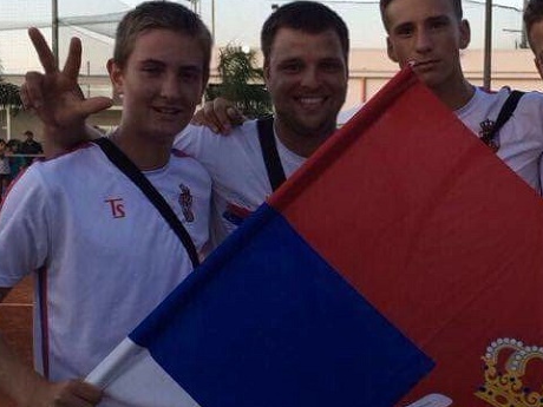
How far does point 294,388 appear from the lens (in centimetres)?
237

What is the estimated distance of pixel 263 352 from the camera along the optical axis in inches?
93.4

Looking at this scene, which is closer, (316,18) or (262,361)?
(262,361)

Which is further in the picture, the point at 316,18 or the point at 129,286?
the point at 316,18

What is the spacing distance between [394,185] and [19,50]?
132 ft

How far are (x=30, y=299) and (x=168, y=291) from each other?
10.1 metres

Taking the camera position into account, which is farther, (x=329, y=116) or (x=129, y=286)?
(x=329, y=116)

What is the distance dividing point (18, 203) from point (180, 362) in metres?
0.70

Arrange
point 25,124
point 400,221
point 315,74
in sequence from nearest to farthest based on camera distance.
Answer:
point 400,221, point 315,74, point 25,124

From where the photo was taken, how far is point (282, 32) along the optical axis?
3.29 meters

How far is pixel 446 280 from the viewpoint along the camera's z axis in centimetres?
236

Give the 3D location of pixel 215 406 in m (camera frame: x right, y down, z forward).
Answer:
(-0.15, 0.54, 2.39)

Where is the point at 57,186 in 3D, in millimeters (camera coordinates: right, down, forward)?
(-630, -49, 2689)

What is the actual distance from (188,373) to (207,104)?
161 centimetres

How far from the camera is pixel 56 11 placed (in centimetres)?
3604

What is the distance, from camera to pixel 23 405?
7.90ft

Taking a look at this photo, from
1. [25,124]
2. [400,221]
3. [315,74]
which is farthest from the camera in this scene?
[25,124]

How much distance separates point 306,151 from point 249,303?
1.15m

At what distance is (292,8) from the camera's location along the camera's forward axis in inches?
132

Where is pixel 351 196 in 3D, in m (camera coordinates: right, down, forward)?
(0.22, -0.02, 2.38)

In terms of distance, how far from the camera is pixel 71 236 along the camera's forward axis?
2.68 metres

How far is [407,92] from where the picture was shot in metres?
2.41

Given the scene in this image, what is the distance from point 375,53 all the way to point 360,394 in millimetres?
44547
